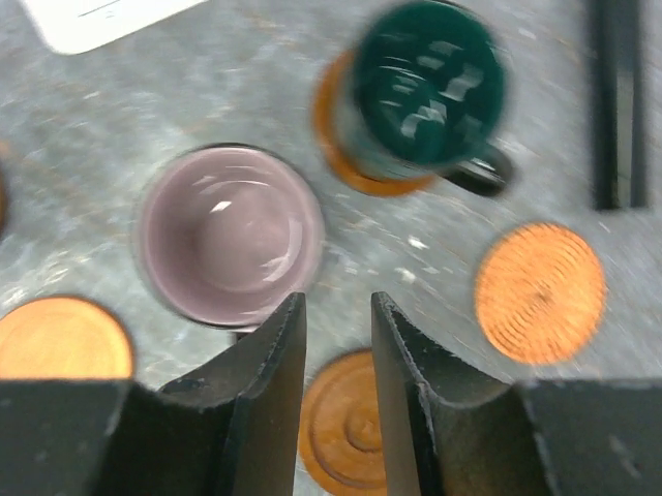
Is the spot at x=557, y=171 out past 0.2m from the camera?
Yes.
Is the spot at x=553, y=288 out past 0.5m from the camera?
No.
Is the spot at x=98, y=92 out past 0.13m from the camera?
Yes.
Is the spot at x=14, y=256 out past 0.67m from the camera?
No.
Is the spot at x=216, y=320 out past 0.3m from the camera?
No.
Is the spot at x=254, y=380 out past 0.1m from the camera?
No.
